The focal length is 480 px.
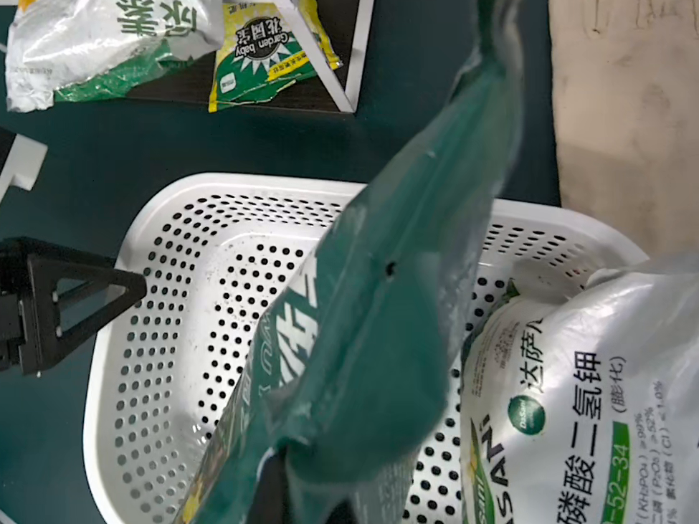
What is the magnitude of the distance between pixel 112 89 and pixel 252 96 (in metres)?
0.167

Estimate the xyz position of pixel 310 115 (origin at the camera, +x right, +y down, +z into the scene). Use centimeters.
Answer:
(-3.6, -12.4, 42.2)

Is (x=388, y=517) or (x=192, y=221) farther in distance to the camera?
(x=192, y=221)

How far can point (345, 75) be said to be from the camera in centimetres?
40.5

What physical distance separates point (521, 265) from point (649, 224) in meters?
0.083

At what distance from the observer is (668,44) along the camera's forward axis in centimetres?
35.9

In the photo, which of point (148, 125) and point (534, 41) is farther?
point (148, 125)

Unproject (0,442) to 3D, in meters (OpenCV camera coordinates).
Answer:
(-0.343, 0.165, 0.450)

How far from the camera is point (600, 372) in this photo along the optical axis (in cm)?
25.3

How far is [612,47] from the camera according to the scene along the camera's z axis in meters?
0.364

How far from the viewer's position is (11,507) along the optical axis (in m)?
0.439

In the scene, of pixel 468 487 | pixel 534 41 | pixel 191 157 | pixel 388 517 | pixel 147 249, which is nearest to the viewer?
pixel 388 517

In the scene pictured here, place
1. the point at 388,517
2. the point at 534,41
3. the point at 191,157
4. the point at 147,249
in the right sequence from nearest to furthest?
the point at 388,517, the point at 147,249, the point at 534,41, the point at 191,157

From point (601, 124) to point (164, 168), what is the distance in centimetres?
36.5

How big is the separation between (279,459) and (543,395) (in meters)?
0.223

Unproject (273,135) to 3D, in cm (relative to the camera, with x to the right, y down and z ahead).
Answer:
(-7.0, -10.8, 42.7)

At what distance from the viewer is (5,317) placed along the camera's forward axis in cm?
25.5

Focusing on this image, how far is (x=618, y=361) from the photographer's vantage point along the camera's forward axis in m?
0.245

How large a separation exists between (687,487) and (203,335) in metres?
0.327

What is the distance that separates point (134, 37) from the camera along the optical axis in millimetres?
225

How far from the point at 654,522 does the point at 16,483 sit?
499 millimetres

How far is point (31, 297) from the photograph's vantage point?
0.261 m

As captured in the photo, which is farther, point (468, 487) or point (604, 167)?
point (604, 167)
